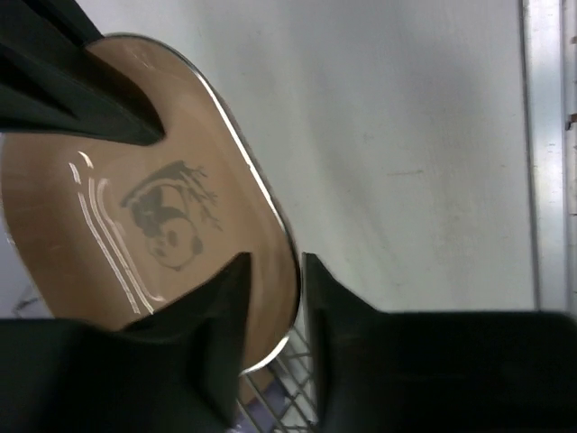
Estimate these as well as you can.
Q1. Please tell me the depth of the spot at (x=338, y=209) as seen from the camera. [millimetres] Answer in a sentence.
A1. The estimated depth of the spot at (x=338, y=209) from the camera is 343 millimetres.

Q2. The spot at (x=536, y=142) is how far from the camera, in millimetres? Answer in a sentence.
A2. The spot at (x=536, y=142) has a depth from the camera of 235 millimetres.

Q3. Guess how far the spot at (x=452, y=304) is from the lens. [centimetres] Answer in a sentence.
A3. The spot at (x=452, y=304) is at a depth of 31.7 centimetres.

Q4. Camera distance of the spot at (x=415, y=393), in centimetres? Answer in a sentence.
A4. In this image, the depth of the spot at (x=415, y=393) is roughly 3.0 centimetres.

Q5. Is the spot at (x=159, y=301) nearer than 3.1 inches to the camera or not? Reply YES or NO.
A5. NO

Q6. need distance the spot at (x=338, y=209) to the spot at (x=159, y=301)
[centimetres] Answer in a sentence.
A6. A straight line from the spot at (x=338, y=209) to the spot at (x=159, y=301) would be 20.4 centimetres long.

